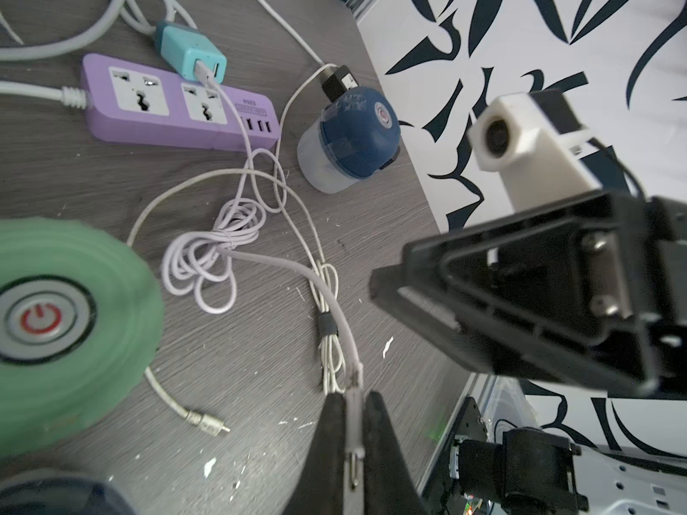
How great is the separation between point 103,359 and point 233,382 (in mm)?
151

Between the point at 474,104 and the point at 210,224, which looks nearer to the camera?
the point at 210,224

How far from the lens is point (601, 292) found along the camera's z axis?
91mm

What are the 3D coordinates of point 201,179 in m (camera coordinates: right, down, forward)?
(-0.132, -0.069, 0.269)

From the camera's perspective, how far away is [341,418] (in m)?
0.081

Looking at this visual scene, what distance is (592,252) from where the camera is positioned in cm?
9.5

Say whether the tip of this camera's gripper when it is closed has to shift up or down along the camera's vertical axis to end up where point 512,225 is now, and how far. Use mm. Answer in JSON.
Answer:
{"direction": "up", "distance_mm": 58}

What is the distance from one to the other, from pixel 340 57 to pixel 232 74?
25.8 cm

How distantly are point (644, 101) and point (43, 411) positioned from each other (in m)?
0.685

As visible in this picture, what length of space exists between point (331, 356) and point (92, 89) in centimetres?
29.0

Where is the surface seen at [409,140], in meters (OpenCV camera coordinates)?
(0.153, -0.253, 0.649)

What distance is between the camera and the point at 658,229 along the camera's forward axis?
0.092m

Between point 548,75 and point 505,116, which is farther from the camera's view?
point 548,75

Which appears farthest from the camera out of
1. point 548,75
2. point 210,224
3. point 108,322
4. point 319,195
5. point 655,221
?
point 548,75

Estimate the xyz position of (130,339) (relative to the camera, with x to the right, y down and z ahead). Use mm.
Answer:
(-86, 31, 120)

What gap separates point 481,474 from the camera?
14.76 inches

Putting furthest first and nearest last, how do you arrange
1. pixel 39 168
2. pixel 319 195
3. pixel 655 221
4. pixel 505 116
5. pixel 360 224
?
pixel 360 224
pixel 319 195
pixel 39 168
pixel 505 116
pixel 655 221

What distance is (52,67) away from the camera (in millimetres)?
214

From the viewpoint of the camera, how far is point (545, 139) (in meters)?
0.139

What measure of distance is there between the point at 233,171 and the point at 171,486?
0.795 ft

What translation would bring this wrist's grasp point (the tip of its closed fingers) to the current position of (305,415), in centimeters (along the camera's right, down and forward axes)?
(-3.8, 9.7, 19.1)

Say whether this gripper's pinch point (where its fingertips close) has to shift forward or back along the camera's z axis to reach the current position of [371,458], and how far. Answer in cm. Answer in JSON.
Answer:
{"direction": "back", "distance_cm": 2.9}

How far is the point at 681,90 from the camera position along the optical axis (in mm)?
388

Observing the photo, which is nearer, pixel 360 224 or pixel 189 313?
pixel 189 313

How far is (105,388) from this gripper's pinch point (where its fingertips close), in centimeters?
9.4

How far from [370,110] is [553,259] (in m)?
0.254

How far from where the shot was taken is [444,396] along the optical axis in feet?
1.502
